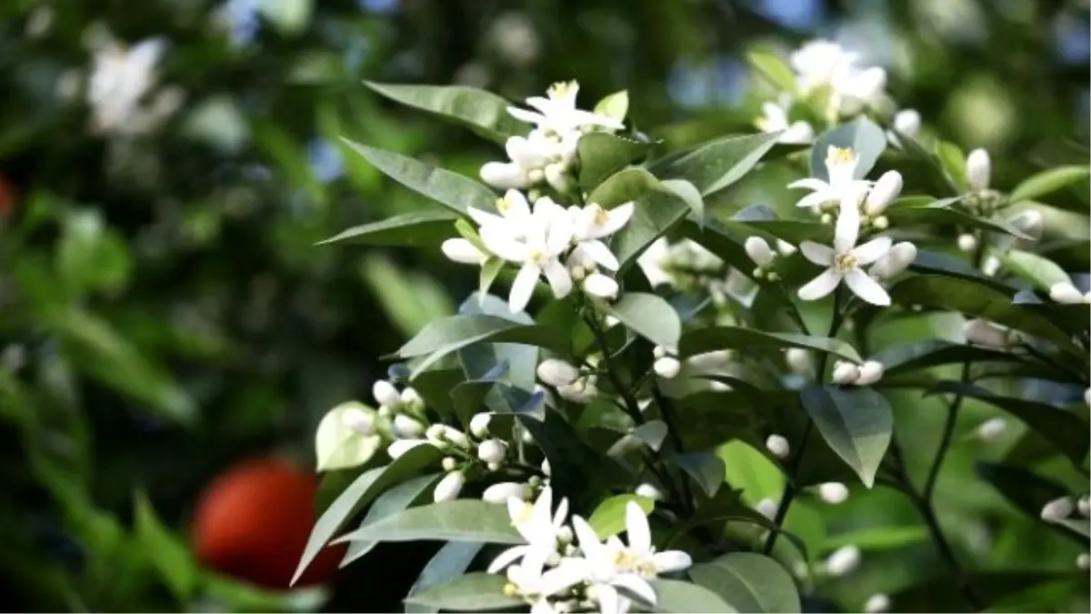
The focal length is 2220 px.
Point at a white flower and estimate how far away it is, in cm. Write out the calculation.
Pixel: (531, 248)
Edges: (517, 215), (557, 297)
Size in pixels = sqrt((557 - 517)^2 + (297 - 215)^2) = 91 px
Actual size ≈ 2.8 cm
Distance = focal length * actual size / size in pixels = 2220 * 2.8 / 91 = 68.3 cm
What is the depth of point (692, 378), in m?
0.784
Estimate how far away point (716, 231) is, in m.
0.738
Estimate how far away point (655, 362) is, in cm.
71.7
